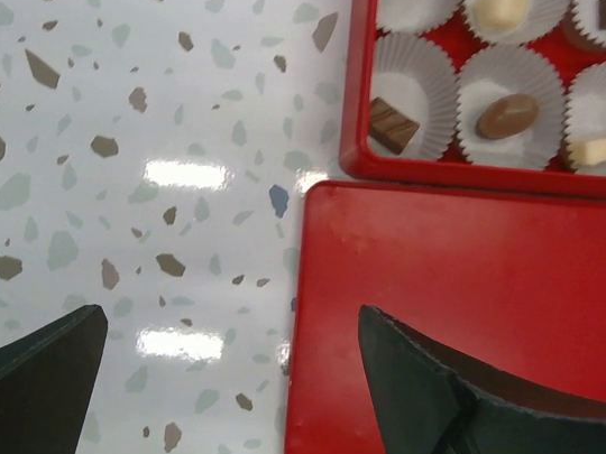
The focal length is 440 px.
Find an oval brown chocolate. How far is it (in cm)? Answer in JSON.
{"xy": [512, 113], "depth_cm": 26.5}
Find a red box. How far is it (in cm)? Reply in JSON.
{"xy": [360, 164], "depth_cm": 25.3}
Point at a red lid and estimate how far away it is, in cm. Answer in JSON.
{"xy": [497, 274], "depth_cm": 29.1}
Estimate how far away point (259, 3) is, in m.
0.291
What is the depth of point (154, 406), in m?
0.298
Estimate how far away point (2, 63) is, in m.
0.296
